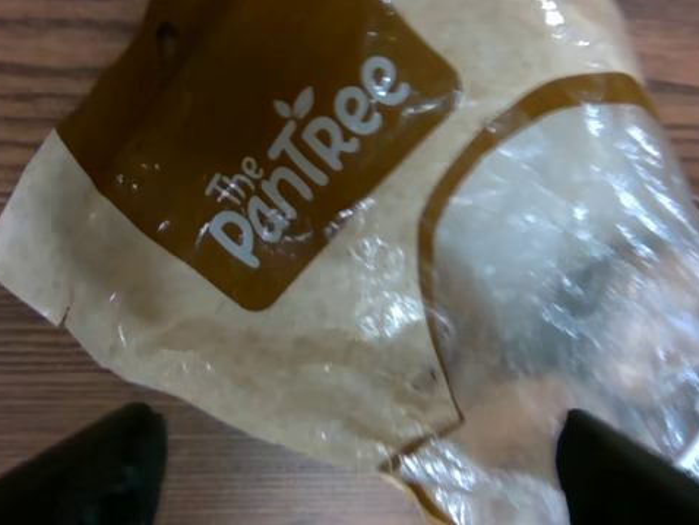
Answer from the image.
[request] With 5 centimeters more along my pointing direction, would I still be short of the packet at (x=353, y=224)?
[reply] No.
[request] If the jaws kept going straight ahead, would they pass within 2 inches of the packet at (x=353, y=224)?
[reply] Yes.
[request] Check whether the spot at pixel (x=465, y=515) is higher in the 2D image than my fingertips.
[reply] No.
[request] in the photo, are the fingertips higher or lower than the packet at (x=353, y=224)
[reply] Lower.
